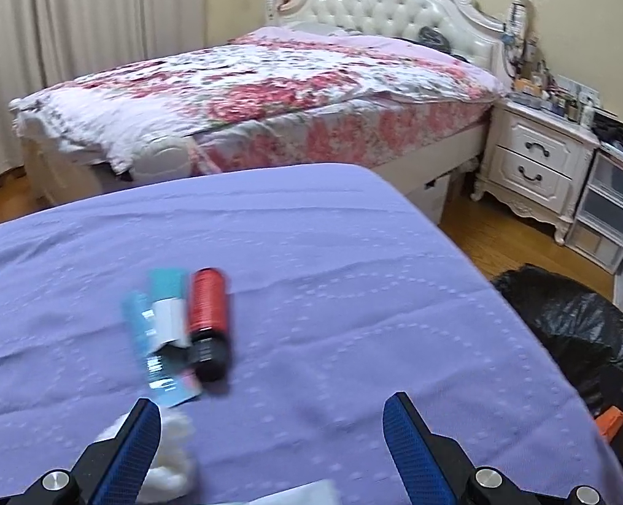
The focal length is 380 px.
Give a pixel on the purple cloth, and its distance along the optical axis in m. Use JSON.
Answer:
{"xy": [326, 276], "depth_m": 0.258}

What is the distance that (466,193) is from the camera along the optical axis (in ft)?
6.086

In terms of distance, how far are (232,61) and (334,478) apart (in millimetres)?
1491

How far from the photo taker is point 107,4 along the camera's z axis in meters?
2.038

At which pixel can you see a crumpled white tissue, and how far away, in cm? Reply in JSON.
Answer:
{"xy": [173, 457], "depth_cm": 12.4}

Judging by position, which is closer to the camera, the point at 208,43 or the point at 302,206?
the point at 302,206

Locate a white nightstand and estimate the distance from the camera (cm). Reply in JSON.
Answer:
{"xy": [536, 167], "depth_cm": 152.4}

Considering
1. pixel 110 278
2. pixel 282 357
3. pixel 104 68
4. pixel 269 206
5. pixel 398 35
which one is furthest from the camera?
pixel 104 68

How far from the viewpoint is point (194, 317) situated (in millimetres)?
198

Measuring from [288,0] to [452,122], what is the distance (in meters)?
1.983

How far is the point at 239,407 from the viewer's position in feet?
0.564

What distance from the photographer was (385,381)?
18.9 cm

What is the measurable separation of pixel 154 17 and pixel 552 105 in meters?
2.783

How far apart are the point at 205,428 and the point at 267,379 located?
43mm

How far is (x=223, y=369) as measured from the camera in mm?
182

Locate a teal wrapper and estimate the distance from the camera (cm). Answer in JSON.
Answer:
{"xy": [140, 322], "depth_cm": 20.5}

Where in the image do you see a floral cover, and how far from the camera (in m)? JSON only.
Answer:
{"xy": [266, 99], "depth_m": 0.718}

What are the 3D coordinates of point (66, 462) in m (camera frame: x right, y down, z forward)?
(-0.119, 0.099, 0.133)

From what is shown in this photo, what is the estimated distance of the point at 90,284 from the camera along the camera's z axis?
0.801ft

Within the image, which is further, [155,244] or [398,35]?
[398,35]

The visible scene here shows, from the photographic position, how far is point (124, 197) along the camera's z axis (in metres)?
0.350

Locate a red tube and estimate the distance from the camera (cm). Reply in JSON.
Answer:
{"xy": [209, 320], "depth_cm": 19.6}

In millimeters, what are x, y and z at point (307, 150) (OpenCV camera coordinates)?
(-5, -220, 790)
